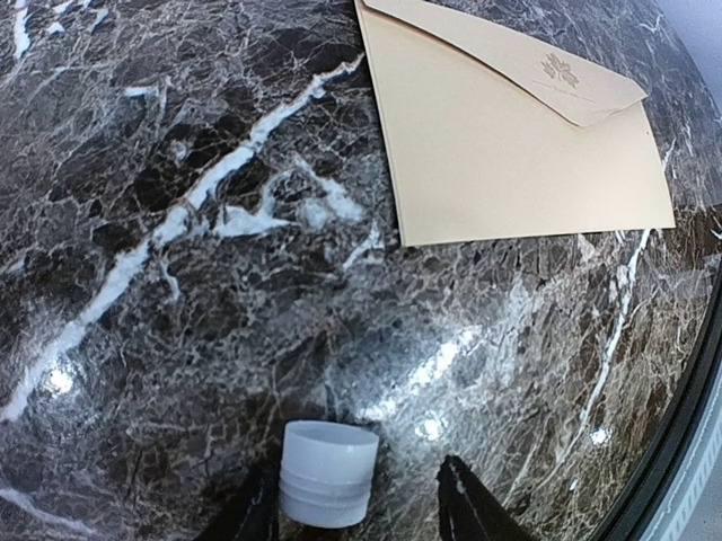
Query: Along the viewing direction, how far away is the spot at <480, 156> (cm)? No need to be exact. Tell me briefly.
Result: Depth: 13 cm.
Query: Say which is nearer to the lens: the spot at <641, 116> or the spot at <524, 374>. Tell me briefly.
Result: The spot at <524, 374> is closer.
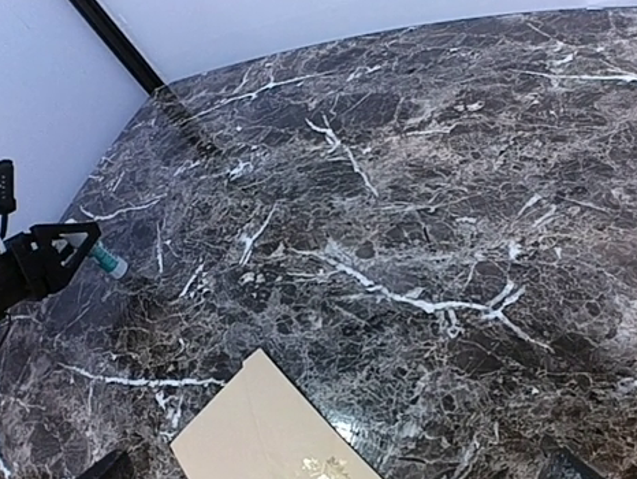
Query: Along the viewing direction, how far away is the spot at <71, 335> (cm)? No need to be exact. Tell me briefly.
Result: Depth: 49 cm.
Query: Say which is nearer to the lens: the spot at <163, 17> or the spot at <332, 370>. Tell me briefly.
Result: The spot at <332, 370> is closer.
